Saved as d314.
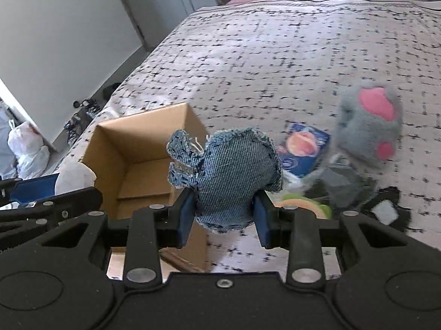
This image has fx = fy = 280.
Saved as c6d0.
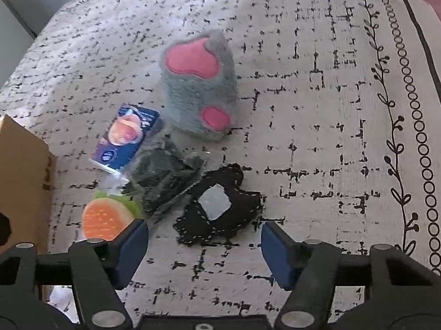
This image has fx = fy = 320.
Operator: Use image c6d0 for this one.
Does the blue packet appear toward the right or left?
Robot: left
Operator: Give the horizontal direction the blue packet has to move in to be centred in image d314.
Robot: left
